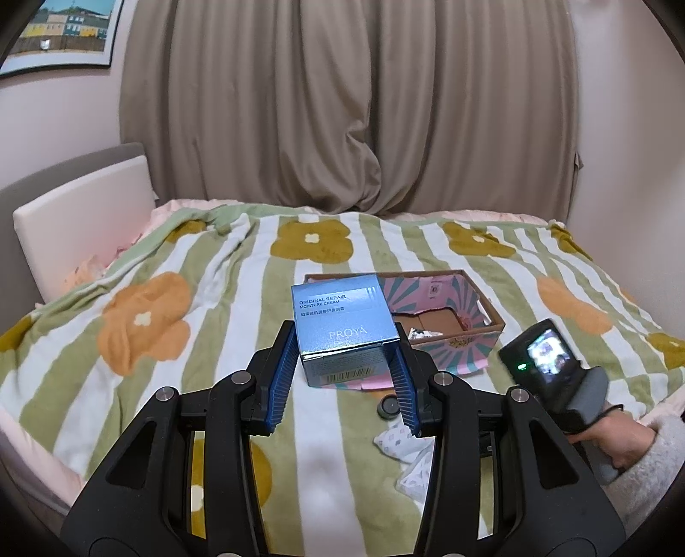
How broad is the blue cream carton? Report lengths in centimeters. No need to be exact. Somewhere near 4 cm.
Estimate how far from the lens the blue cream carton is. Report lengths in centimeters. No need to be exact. It's 11 cm away.
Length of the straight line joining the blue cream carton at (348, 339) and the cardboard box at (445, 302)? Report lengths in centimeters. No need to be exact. ~50 cm
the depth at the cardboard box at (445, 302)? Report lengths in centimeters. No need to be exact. The cardboard box at (445, 302) sits about 55 cm away.
